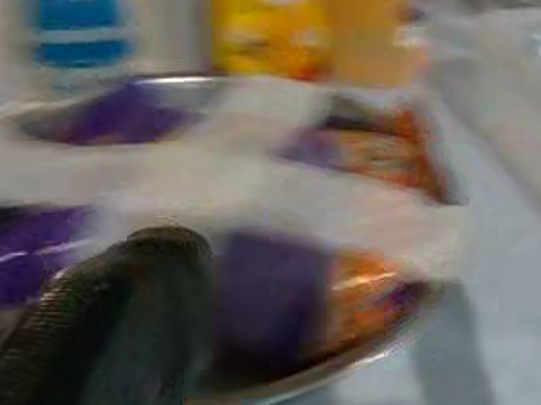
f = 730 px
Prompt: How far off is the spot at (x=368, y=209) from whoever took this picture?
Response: Roughly 21.4 cm.

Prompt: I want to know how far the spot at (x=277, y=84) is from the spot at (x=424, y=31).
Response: Roughly 9.7 cm.

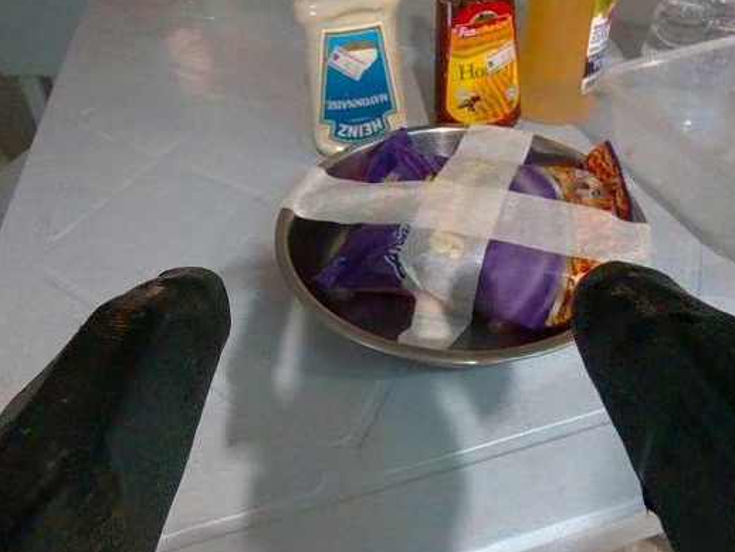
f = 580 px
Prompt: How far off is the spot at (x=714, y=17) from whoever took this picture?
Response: Roughly 36.6 cm.

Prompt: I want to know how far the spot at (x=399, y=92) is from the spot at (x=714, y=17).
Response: Roughly 21.4 cm.

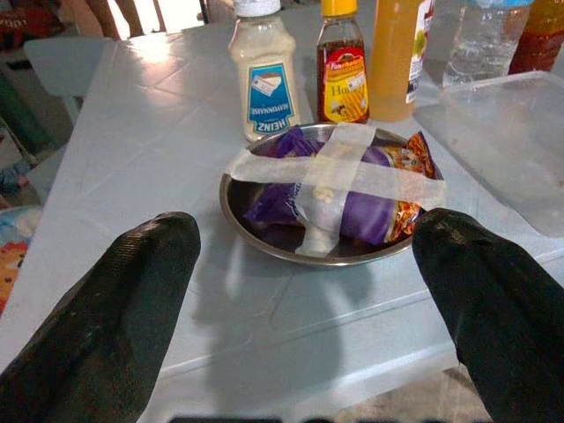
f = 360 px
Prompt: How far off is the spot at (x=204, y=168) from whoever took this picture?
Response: Roughly 34.9 cm.

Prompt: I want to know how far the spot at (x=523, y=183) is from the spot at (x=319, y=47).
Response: Roughly 20.7 cm.

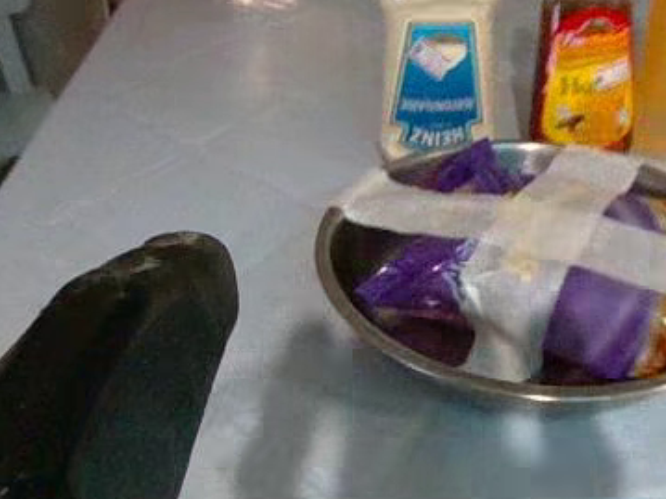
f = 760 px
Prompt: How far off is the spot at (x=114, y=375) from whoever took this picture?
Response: Roughly 7.0 cm.

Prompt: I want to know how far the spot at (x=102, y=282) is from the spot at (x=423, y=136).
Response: Roughly 30.2 cm.

